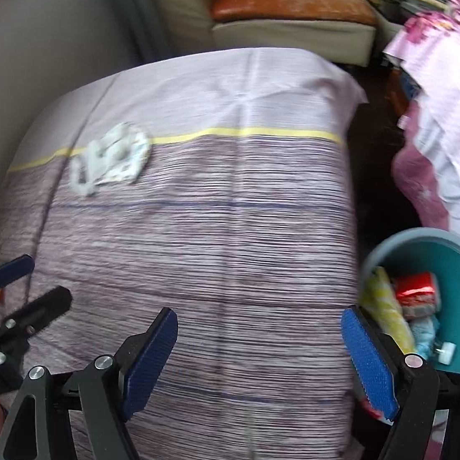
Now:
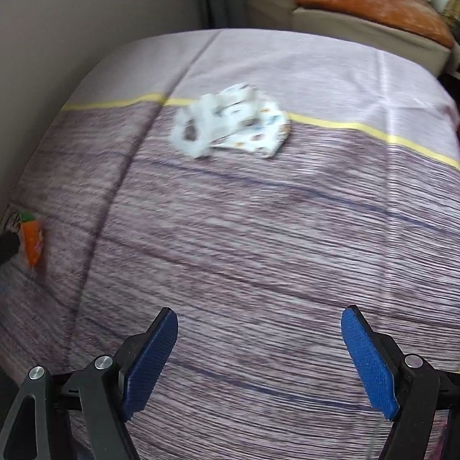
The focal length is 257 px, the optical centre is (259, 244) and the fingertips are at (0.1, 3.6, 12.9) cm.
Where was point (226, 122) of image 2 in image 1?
[105, 161]
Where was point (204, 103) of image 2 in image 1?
[90, 149]
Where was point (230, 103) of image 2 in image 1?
[110, 143]
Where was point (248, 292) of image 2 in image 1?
[118, 295]
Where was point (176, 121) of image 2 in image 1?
[73, 169]
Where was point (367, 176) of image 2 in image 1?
[213, 175]
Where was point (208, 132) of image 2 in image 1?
[93, 173]
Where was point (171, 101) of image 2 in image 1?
[74, 151]
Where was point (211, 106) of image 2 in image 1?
[96, 150]
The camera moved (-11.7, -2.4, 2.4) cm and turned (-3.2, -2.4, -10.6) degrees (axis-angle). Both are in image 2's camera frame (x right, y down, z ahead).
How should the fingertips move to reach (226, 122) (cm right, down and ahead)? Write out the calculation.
Match in image 1: (105, 161)
Lens distortion: too large to triangulate
Estimated depth ≈ 23.1 cm
Right of the camera ≈ -3.2 cm
Down from the camera ≈ -12.0 cm
Offset = (right, down, depth) - fingertips = (-3.2, -12.0, 23.1) - (0.1, 3.6, 12.9) = (-3.3, -15.6, 10.2) cm
Would closing now pinch that exact spot? no
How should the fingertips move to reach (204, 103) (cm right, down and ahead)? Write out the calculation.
Match in image 1: (90, 149)
Lens distortion: too large to triangulate
Estimated depth ≈ 23.2 cm
Right of the camera ≈ -5.7 cm
Down from the camera ≈ -14.6 cm
Offset = (right, down, depth) - fingertips = (-5.7, -14.6, 23.2) - (0.1, 3.6, 12.9) = (-5.8, -18.2, 10.3) cm
Would closing now pinch that exact spot? no
